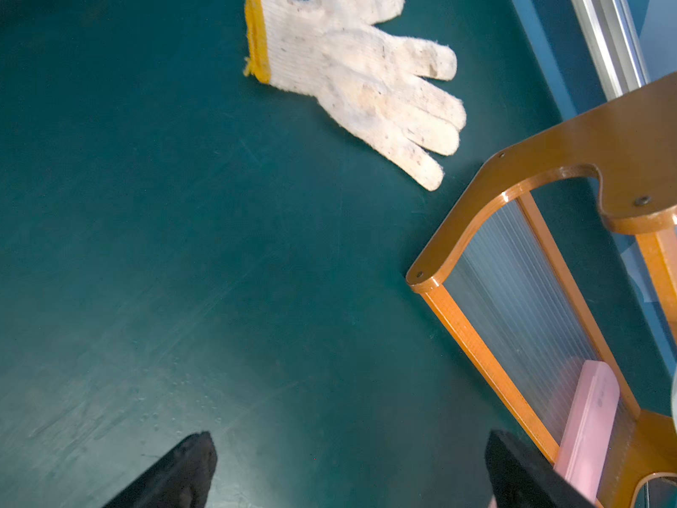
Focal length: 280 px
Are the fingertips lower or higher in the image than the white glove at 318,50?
In the image, the fingertips appear lower than the white glove at 318,50.
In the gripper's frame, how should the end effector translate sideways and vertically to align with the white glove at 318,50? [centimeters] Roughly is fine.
It's 2 centimeters left and 13 centimeters up.
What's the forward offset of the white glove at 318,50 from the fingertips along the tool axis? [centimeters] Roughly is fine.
Close to 20 centimeters.
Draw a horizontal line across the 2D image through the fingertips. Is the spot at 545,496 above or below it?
The spot at 545,496 appears below the fingertips in the 2D image.
